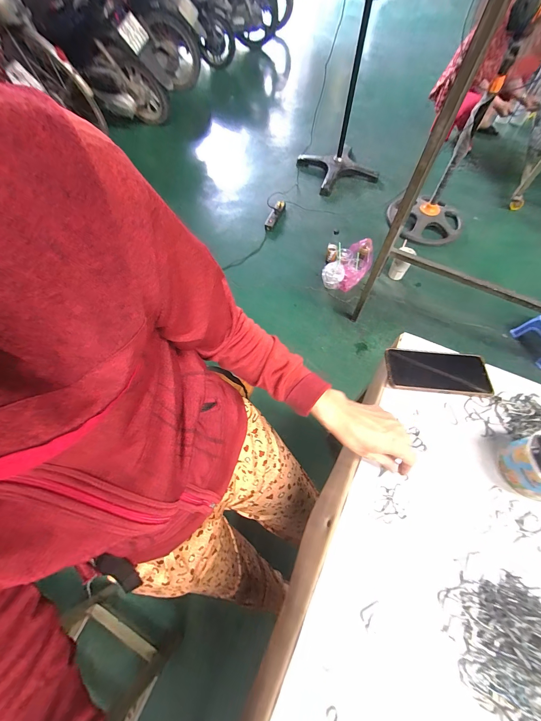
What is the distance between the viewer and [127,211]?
15.3cm

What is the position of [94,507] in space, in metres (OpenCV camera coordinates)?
(-0.143, 0.120, 0.222)

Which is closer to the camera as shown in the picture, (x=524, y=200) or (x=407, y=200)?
(x=407, y=200)

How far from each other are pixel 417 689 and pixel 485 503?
0.760 feet

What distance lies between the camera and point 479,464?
0.41 meters

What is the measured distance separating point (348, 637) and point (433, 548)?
15.3 cm

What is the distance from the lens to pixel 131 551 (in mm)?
358

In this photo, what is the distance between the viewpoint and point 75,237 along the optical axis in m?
0.14

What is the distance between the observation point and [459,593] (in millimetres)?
339

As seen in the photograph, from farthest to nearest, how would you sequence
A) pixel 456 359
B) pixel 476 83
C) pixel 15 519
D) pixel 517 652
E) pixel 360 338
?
pixel 476 83 > pixel 360 338 > pixel 456 359 > pixel 517 652 > pixel 15 519

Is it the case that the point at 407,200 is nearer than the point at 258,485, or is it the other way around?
the point at 258,485

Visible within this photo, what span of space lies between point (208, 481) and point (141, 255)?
32.4cm

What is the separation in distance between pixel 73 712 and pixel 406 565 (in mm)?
369

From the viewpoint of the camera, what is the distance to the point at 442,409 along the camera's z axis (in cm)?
44.6

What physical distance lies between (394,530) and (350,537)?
2.39 inches

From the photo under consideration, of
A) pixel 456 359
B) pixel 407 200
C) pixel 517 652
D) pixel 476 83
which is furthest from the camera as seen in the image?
pixel 476 83

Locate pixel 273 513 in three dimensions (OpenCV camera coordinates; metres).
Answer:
(0.005, 0.296, 0.526)

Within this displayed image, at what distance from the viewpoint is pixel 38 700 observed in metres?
0.23

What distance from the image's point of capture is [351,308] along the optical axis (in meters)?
1.53

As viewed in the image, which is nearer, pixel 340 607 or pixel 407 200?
pixel 340 607

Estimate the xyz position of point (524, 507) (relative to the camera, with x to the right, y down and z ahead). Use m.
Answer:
(0.353, 0.205, 0.379)

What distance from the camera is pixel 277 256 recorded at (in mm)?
1744
